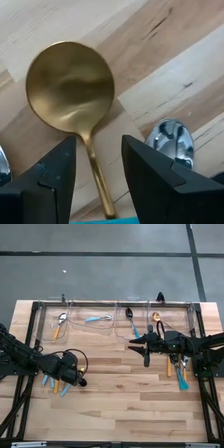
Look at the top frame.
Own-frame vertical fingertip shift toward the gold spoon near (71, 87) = Up
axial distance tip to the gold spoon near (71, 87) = 2.1 centimetres
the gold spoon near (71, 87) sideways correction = Left by 1.6 centimetres
